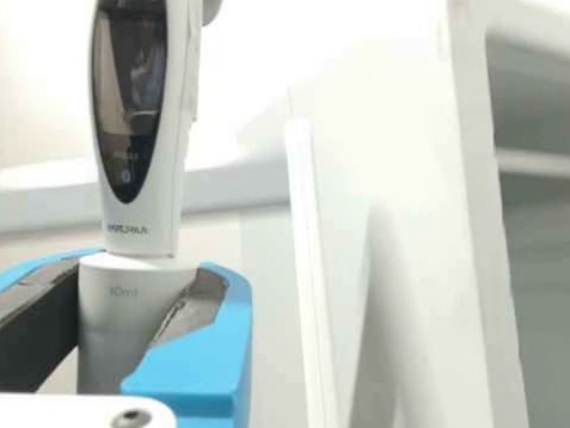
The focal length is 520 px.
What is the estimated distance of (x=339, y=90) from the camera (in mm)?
450

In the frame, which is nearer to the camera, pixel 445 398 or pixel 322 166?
pixel 445 398

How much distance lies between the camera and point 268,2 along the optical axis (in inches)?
43.86

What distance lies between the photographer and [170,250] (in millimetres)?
124

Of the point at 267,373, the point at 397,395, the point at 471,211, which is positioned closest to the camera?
the point at 471,211

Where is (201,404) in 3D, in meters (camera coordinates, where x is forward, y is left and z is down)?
(0.075, 0.012, 0.027)

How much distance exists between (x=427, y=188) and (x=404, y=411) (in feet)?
0.534

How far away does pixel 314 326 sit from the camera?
0.326 meters

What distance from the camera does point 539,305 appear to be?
605mm

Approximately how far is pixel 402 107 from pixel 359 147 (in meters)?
0.056

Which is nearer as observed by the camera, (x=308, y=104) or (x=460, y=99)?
(x=460, y=99)

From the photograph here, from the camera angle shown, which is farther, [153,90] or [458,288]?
[458,288]

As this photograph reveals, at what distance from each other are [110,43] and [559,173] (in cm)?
40.1

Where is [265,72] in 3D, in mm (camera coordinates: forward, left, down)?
(1102, 40, -297)

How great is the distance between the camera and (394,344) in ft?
1.259

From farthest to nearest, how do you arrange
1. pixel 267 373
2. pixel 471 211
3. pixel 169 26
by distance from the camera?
pixel 267 373
pixel 471 211
pixel 169 26

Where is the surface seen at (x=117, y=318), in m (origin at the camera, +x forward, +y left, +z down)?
(0.118, 0.037, 0.024)

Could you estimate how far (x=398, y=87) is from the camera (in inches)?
15.16

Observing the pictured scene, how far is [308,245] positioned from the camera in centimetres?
34.7

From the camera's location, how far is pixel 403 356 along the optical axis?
376 millimetres

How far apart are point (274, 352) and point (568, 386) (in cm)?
32.7

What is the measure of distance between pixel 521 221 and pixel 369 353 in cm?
32.3

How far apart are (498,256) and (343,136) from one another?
171 mm
